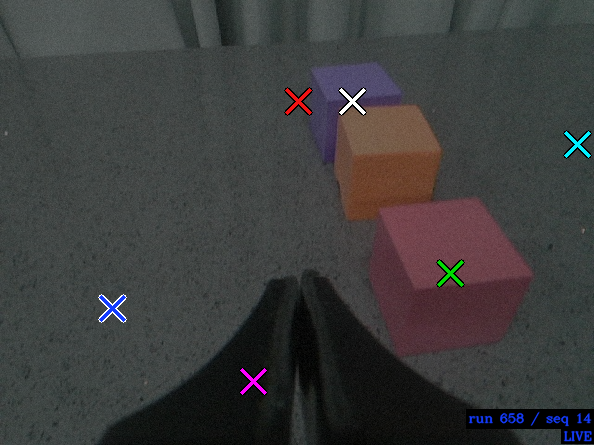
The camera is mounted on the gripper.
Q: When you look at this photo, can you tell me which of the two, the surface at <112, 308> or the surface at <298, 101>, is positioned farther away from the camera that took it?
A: The surface at <298, 101>
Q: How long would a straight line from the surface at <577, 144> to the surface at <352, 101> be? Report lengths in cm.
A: 21.4 cm
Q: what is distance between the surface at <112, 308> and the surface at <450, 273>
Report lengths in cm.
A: 19.4 cm
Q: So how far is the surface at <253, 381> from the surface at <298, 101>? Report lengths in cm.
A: 42.3 cm
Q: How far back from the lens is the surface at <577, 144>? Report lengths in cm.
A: 40.7 cm
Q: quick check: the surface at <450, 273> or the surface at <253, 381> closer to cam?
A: The surface at <253, 381>
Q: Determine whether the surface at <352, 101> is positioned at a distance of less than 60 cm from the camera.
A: Yes
